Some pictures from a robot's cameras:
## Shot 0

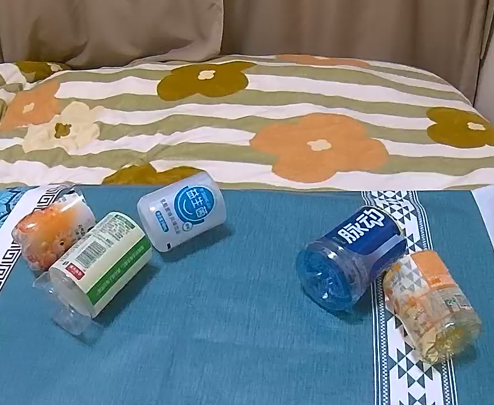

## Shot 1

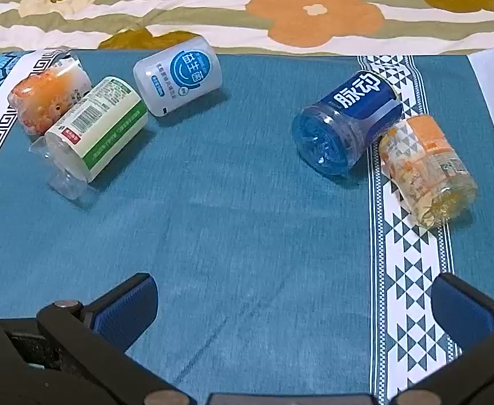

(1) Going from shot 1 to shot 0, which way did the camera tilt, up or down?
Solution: up
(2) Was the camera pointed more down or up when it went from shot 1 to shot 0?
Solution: up
